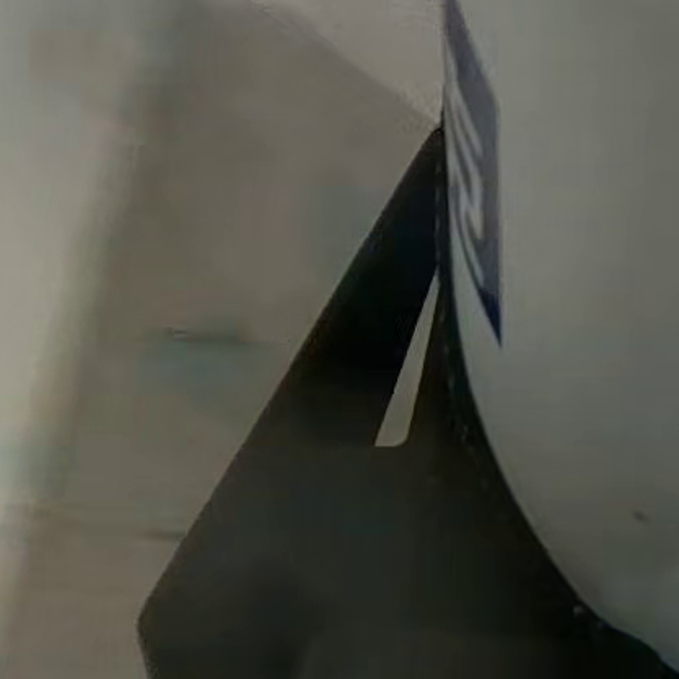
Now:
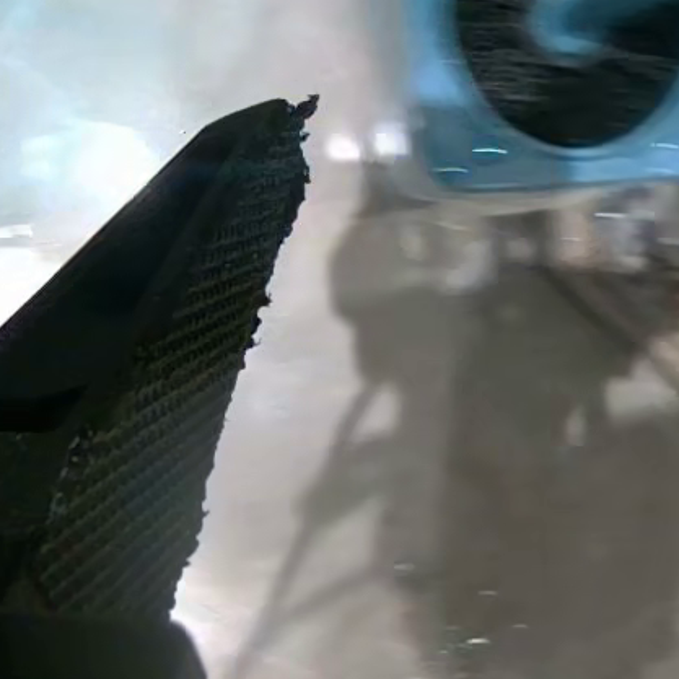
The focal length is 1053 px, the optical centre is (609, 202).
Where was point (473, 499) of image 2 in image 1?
out of view
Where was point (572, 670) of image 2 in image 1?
out of view
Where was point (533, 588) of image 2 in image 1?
out of view
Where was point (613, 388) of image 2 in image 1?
out of view
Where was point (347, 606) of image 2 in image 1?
out of view
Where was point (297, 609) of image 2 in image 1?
out of view
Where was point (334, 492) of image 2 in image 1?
out of view
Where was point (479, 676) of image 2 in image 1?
out of view
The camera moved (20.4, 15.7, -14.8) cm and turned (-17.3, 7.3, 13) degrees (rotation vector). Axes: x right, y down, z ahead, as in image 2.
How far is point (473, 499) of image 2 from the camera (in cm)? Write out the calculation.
In image 1: out of view, so can't triangulate
Depth ≈ 45.2 cm
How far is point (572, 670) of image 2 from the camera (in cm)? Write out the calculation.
In image 1: out of view, so can't triangulate
Depth ≈ 44.0 cm
